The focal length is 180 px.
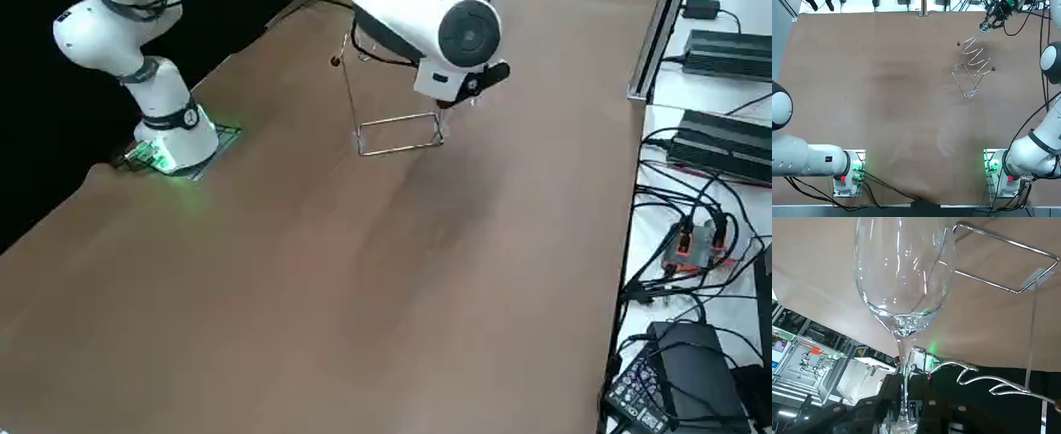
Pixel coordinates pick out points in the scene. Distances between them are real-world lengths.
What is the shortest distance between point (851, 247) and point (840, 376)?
16.506ft

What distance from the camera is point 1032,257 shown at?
0.32 meters

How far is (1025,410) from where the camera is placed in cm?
118.4

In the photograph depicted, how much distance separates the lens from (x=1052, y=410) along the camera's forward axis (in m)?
1.14

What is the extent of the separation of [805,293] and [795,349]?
4.75 meters

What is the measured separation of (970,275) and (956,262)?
0.05 metres

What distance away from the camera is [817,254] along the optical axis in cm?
55.3

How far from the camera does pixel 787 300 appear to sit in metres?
1.17

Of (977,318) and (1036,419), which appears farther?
(1036,419)

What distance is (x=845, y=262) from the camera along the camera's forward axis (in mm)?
541

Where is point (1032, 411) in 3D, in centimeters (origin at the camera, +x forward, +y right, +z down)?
(117.7, 77.8, 57.3)

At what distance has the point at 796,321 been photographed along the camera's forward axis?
414.1cm

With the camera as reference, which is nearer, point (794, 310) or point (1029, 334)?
point (1029, 334)

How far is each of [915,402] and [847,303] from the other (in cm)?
83.4

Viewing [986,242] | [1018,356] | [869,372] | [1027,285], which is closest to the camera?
[986,242]

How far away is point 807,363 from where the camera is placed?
4907 millimetres

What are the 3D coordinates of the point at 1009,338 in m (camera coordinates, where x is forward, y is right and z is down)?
(0.631, 0.330, 0.040)

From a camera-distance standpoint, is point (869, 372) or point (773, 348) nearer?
point (869, 372)

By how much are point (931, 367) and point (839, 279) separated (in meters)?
0.81

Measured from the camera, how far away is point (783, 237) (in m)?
0.53

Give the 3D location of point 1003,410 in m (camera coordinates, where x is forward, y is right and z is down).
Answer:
(1.181, 0.583, 0.565)

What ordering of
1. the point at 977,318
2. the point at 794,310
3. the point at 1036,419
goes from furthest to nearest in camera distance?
1. the point at 794,310
2. the point at 1036,419
3. the point at 977,318

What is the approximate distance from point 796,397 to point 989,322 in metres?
5.64
